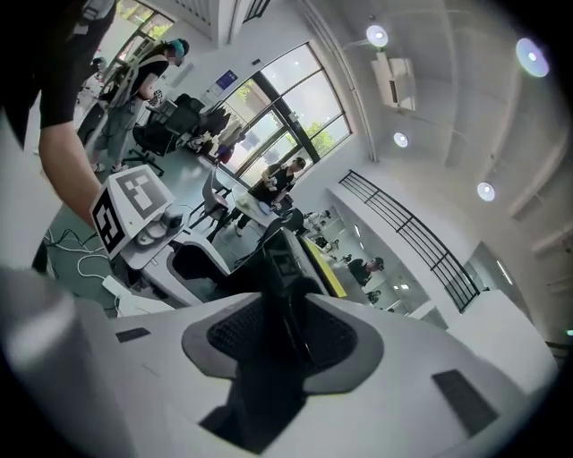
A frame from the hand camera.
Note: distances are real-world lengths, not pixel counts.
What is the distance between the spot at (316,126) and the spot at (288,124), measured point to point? Around 1.06 m.
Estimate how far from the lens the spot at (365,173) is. The spot at (365,173) sits about 4.99 m away.
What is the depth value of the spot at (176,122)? I'd say 1.27 m.
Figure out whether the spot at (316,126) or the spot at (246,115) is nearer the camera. That would be the spot at (246,115).
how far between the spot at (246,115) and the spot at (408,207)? Straight line: 5.78 m.
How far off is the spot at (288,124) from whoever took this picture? Roughly 3.72 m from the viewpoint.
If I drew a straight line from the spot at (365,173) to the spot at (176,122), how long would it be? I'd say 6.18 m.
